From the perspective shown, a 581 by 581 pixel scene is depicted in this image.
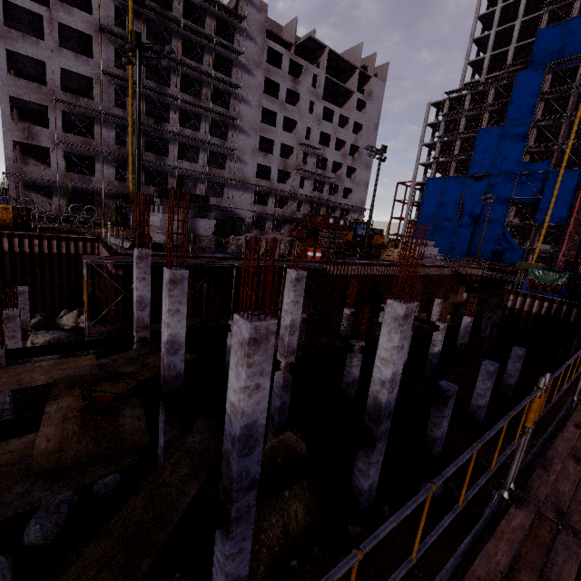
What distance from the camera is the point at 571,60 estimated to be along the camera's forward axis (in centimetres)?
4378

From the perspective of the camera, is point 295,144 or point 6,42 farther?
point 295,144

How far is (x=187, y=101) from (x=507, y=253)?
5460cm

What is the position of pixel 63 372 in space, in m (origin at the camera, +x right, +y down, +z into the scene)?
(-7.90, 2.85, 10.09)

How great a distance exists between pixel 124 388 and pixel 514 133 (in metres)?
65.1

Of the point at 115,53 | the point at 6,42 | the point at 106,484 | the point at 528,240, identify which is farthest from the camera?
the point at 528,240

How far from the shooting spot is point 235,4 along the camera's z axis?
39.6m

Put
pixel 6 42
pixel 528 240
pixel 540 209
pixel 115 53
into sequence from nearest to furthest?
pixel 6 42 < pixel 115 53 < pixel 540 209 < pixel 528 240

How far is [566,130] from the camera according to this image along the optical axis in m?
44.9

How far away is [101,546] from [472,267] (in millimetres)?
52650

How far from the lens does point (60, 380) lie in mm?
9539

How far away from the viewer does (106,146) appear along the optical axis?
33688 millimetres

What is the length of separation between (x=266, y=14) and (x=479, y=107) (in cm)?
4042

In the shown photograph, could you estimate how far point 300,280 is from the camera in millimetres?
12227

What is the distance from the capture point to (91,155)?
33.0 meters

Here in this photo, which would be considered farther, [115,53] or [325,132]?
[325,132]

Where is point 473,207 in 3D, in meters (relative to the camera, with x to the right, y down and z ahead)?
(33.81, -15.35, 53.69)

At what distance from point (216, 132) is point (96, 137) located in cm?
1810

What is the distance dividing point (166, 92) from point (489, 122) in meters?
58.4

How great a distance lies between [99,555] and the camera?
4984 mm

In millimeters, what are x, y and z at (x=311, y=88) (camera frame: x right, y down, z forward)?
(3527, -33397, 48031)

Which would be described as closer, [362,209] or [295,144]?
[295,144]

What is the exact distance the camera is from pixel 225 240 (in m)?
38.7
